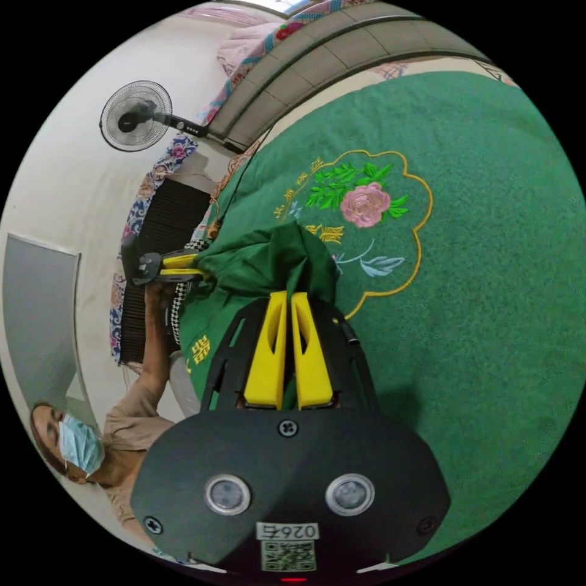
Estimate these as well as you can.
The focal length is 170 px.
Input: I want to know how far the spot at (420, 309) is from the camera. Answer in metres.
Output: 0.161 metres
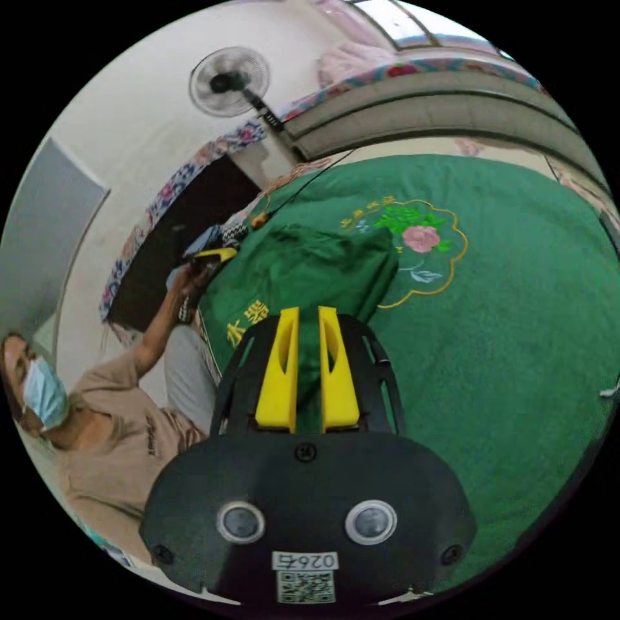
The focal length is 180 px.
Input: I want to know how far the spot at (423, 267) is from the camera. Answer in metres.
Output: 0.289 metres
